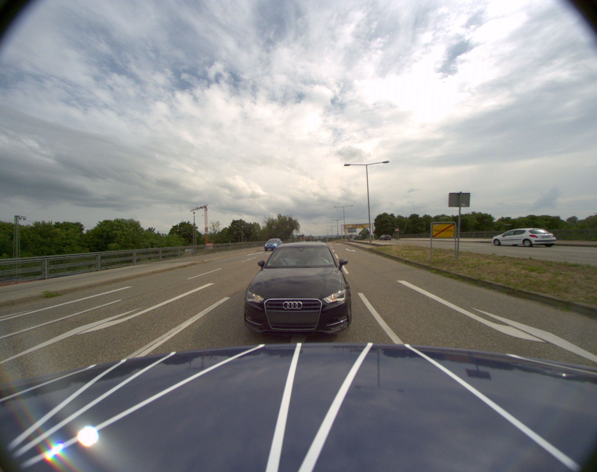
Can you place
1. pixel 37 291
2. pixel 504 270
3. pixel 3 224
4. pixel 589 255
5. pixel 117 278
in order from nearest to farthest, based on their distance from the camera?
pixel 504 270 < pixel 37 291 < pixel 117 278 < pixel 589 255 < pixel 3 224

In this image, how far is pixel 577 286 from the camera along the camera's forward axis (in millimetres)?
4994

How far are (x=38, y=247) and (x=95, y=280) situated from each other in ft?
255

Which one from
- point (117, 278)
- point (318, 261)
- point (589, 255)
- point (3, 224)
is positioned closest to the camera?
point (318, 261)

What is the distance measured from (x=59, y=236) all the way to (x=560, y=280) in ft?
309

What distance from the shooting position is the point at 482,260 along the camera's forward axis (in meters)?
8.77

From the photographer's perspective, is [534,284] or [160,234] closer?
[534,284]

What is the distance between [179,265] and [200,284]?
730 centimetres

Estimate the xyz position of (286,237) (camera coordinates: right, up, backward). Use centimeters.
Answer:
(-450, 29, -7165)

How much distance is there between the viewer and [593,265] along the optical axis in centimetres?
781

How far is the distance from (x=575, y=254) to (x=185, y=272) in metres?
21.3

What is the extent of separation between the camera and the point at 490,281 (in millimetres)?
6176

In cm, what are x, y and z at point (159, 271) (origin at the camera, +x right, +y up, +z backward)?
(-782, -186, -1167)

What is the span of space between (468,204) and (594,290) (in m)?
4.96

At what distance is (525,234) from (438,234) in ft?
45.9

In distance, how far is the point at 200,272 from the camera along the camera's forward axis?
11.6 m

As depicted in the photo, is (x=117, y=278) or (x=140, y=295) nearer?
(x=140, y=295)

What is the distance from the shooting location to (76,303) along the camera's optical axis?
21.1ft

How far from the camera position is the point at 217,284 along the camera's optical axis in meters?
8.09

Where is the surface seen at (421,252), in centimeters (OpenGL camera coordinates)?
(780, -88, -1339)

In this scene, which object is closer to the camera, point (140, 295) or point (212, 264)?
point (140, 295)

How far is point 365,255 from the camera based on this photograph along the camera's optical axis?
16438 millimetres

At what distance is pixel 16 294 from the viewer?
7355mm
